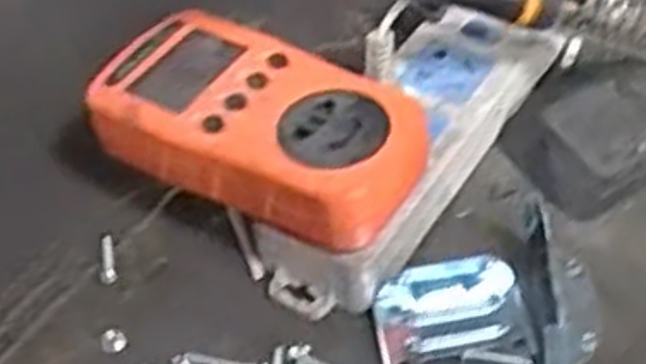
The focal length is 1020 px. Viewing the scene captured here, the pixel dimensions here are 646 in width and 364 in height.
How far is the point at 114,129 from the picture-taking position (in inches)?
16.22

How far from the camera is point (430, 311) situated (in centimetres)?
40.4

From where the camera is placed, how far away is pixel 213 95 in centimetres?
40.3

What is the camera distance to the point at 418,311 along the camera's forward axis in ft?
1.325

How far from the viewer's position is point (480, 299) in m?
0.405

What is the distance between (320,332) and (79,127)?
0.558 ft

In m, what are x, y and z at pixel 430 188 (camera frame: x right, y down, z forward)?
(0.044, 0.002, 0.417)

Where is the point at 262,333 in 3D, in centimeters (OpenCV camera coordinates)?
(-2.3, 5.8, 40.7)

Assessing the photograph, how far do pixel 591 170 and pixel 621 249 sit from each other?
0.039 meters

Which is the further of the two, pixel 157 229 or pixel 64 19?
pixel 64 19

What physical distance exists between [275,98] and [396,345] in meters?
0.106

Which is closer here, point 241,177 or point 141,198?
point 241,177

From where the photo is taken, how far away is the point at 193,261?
0.439 m

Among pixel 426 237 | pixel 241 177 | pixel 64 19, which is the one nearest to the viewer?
pixel 241 177

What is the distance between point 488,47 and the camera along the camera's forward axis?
0.469 m

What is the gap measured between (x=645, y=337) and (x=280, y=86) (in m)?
0.173

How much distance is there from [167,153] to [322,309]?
0.085m

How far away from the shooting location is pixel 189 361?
0.400 meters

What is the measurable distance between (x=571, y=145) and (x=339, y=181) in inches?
5.33

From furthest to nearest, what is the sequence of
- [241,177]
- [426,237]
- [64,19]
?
[64,19], [426,237], [241,177]

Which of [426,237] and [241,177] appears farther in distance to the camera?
[426,237]

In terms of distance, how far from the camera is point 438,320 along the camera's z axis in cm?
40.3

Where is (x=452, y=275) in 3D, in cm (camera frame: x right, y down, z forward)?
(5.2, 3.7, 41.0)
